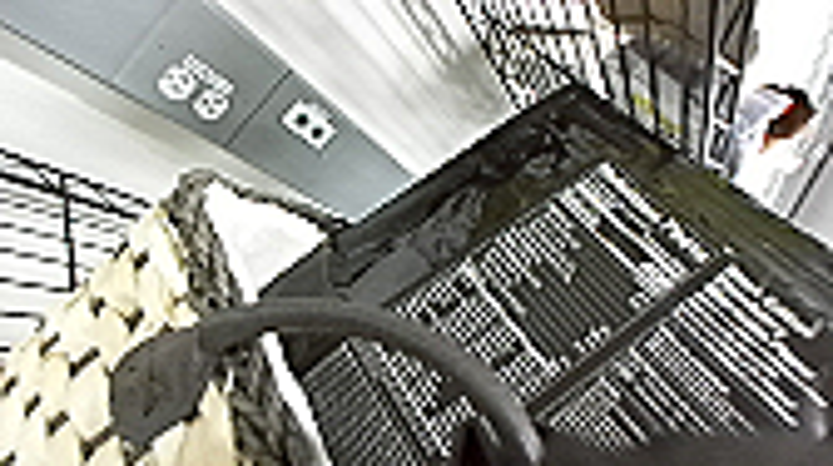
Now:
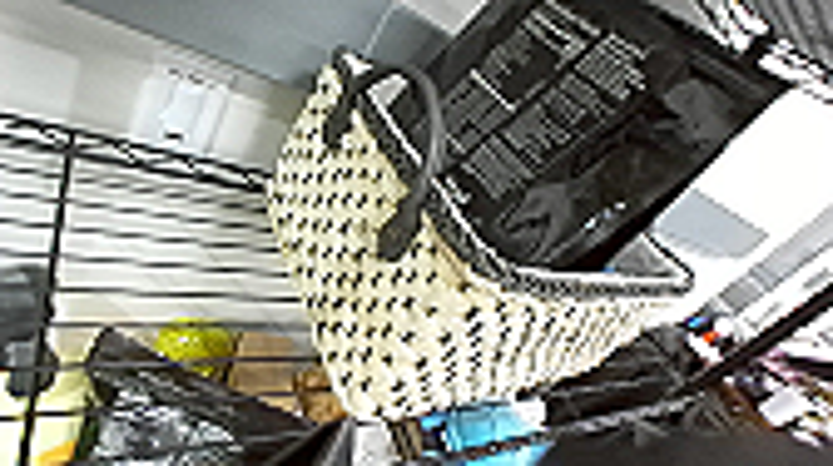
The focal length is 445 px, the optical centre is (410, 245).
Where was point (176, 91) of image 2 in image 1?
out of view
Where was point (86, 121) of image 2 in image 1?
out of view
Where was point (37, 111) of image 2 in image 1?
out of view
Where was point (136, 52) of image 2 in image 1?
out of view
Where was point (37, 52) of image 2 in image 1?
out of view
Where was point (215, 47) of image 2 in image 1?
out of view
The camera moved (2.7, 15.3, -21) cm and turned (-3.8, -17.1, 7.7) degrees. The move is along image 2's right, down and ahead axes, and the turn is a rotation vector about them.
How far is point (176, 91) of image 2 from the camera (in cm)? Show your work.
In image 1: out of view, so can't triangulate
Depth ≈ 46.9 cm
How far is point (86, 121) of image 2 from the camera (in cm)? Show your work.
In image 1: out of view, so can't triangulate
Depth ≈ 45.9 cm
